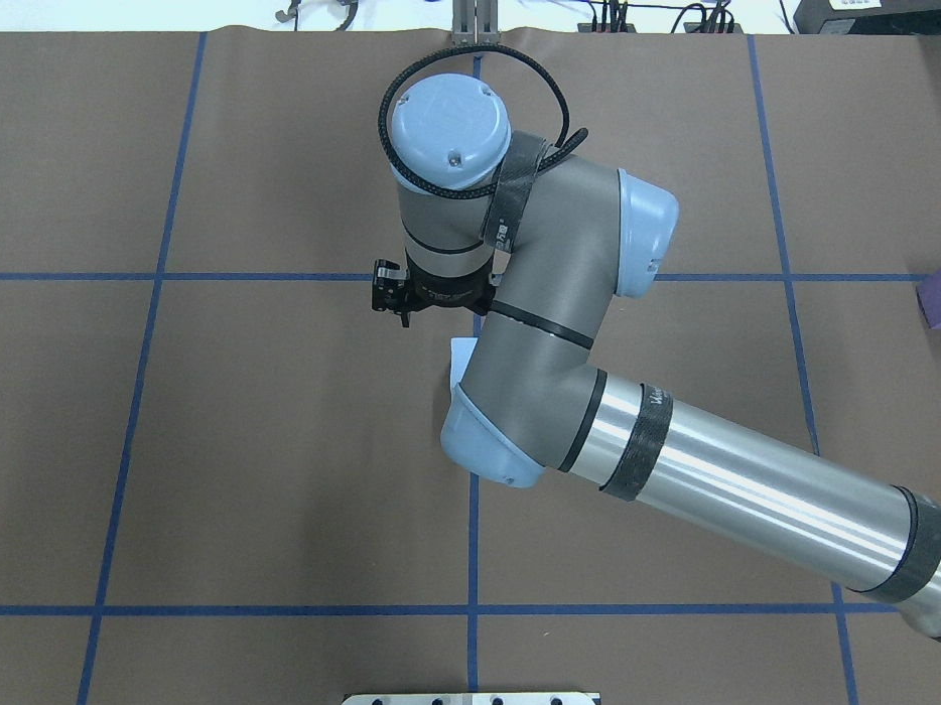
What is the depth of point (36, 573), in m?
0.762
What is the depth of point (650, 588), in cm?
76.6
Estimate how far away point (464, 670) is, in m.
0.737
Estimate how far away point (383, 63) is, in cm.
102.3
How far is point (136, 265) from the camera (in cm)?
89.8
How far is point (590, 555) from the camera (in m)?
0.782
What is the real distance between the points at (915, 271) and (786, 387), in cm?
24.4
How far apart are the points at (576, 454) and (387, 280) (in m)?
0.279
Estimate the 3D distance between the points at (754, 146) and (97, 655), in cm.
101.3
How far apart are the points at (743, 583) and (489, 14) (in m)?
0.811
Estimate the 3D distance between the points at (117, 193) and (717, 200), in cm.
79.9
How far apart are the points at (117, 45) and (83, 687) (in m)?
0.859
